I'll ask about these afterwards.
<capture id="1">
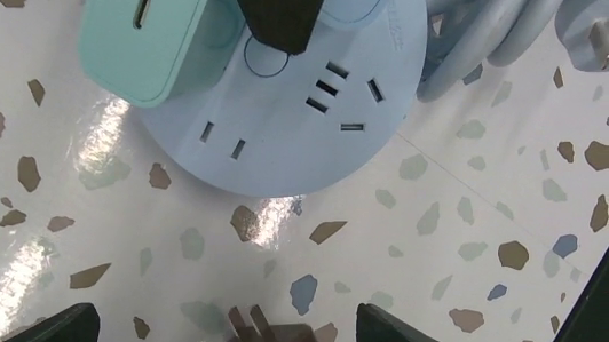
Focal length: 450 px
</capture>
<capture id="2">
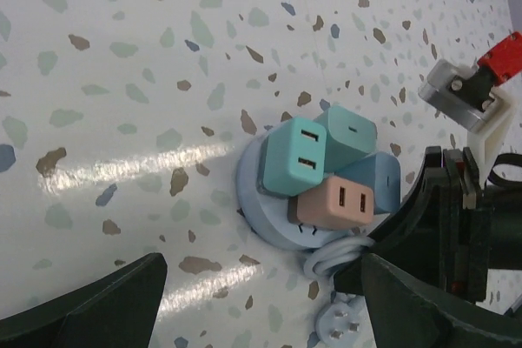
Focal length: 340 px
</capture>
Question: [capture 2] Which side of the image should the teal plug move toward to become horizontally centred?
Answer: Left

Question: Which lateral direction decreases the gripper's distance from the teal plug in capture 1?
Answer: Left

